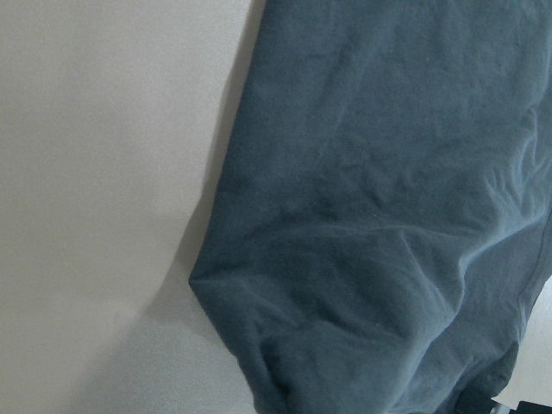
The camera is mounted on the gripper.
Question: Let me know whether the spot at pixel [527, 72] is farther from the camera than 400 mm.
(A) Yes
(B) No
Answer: B

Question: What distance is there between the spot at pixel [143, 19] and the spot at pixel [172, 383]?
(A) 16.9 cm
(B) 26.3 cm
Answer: A

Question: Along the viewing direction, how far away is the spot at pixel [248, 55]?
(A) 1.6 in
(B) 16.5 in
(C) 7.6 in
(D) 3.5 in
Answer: C

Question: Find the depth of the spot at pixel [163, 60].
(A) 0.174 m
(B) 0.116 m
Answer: A

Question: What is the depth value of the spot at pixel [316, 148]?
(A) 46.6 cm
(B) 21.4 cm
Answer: B

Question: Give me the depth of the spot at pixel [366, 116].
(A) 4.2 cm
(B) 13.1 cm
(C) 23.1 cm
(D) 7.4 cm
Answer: C

